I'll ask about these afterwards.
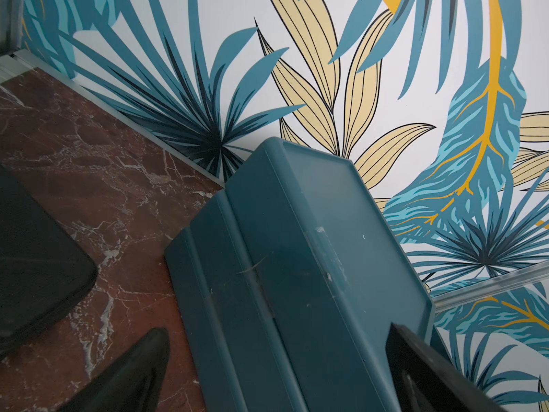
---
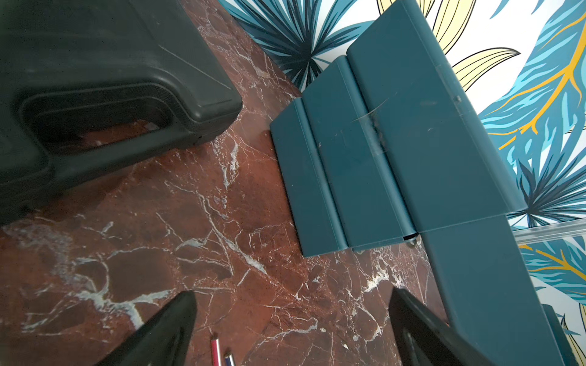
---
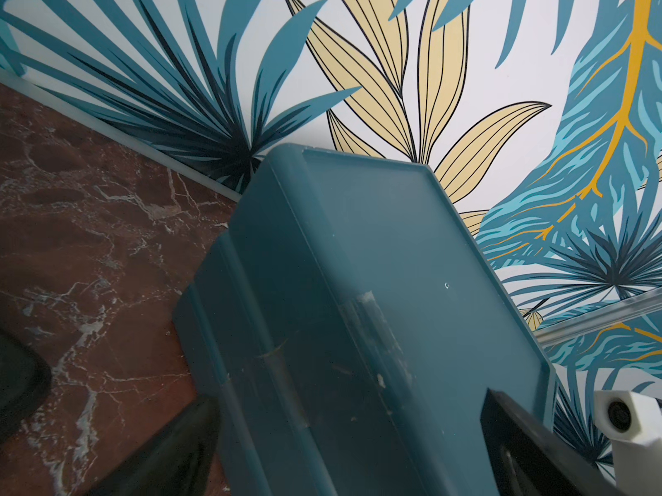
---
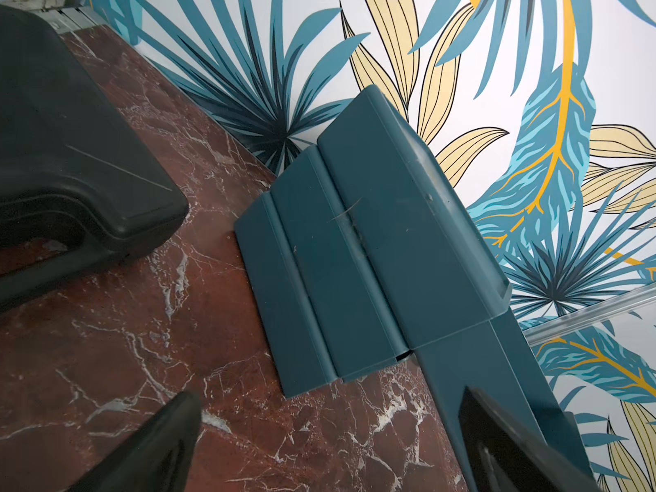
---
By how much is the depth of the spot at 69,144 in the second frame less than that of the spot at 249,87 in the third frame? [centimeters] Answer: 16.4
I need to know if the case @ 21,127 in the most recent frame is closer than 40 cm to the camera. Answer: Yes.
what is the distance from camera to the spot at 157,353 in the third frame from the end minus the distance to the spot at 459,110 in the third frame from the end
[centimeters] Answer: -9.6
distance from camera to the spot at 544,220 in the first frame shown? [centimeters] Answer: 55.0
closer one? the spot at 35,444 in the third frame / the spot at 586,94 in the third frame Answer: spot at 35,444 in the third frame
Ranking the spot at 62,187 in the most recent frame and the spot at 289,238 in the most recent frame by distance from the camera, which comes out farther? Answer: spot at 289,238 in the most recent frame
